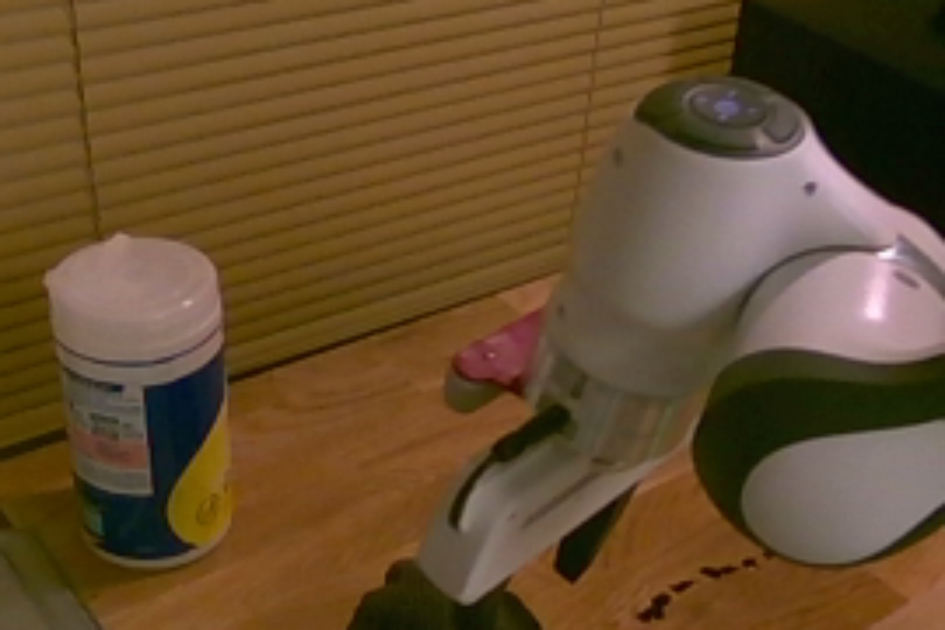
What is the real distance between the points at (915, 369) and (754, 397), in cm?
6.1
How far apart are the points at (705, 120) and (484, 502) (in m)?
0.202
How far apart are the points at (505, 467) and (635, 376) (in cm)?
7.3
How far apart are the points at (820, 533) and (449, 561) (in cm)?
20.4
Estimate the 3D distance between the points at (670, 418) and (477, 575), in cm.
11.9
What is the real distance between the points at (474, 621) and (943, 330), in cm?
31.9
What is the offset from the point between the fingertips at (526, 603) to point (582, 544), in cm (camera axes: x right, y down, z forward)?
3.3, -3.4, 0.9
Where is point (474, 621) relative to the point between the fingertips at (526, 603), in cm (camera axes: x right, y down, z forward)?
-2.9, 0.1, -4.6
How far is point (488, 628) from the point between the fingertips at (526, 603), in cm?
5.8
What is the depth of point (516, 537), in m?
0.668
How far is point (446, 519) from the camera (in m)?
0.668
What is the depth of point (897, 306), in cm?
56.8
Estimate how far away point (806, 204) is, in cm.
58.6
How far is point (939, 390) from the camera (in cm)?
50.9
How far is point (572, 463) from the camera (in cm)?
66.6
